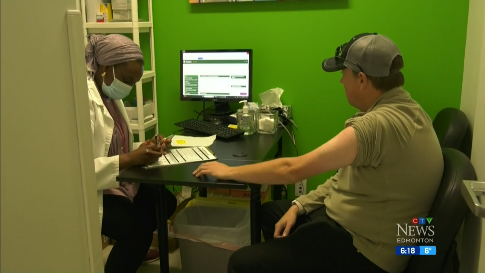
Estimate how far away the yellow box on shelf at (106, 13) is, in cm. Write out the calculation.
Edge pixels: (105, 2), (106, 21)
Real size ≈ 12.4 cm
Apparent size = √((106 - 105)² + (21 - 2)²) = 19 px
Focal length ≈ 400 px
Distance from the camera = focal length · real size / apparent size = 400 · 12.4 / 19 = 261.1 cm
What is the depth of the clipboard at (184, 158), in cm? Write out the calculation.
Edge pixels: (143, 166), (216, 157)
Real size ≈ 34.5 cm
Apparent size = √((216 - 143)² + (166 - 157)²) = 74 px
Distance from the camera = focal length · real size / apparent size = 400 · 34.5 / 74 = 186.5 cm
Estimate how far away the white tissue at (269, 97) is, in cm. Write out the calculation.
Edge pixels: (258, 94), (282, 94)
Real size ≈ 15.4 cm
Apparent size = 282 - 258 = 24 px
Distance from the camera = focal length · real size / apparent size = 400 · 15.4 / 24 = 256.7 cm
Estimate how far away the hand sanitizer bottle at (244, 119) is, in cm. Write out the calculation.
Edge pixels: (245, 100), (245, 135)
Real size ≈ 20.4 cm
Apparent size = 135 - 100 = 35 px
Distance from the camera = focal length · real size / apparent size = 400 · 20.4 / 35 = 233.1 cm
